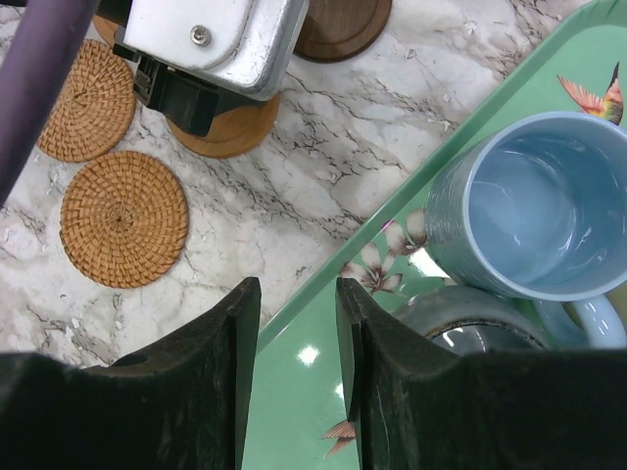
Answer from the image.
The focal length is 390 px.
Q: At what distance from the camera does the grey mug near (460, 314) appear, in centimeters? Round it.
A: 19 centimeters
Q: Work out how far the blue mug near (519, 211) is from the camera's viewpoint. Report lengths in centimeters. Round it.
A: 26 centimeters
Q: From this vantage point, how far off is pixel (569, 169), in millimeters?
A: 231 millimeters
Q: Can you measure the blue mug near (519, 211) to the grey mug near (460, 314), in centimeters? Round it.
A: 11 centimeters
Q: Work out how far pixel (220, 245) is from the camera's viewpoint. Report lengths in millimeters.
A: 295 millimeters
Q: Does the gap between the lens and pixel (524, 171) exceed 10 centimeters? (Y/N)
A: Y
